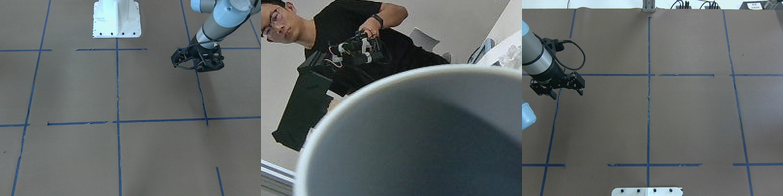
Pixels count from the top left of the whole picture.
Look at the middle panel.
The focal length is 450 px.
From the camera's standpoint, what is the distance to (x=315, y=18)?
6.763 ft

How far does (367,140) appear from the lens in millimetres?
128

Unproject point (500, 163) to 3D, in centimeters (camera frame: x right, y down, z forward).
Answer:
(3.5, 2.1, 14.4)

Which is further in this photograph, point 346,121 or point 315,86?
point 315,86

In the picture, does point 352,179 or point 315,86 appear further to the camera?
point 315,86

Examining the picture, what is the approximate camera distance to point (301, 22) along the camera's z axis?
6.562 ft

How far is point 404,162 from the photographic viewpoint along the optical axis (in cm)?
14.0

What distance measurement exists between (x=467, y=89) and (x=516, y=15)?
124.5 centimetres

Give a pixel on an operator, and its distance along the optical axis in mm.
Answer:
(342, 18), 2011 mm

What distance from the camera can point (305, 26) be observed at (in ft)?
6.602

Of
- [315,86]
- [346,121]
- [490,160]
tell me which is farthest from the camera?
[315,86]

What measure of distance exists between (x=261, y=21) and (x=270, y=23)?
0.118 feet

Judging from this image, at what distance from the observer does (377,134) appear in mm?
130

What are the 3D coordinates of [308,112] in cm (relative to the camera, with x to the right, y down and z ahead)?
(-31.1, 5.0, 172.7)

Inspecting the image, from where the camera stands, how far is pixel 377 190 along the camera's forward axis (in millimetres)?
137

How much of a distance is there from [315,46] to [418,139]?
1.960 meters

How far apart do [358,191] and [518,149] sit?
5.0cm

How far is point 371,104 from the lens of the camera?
125 mm
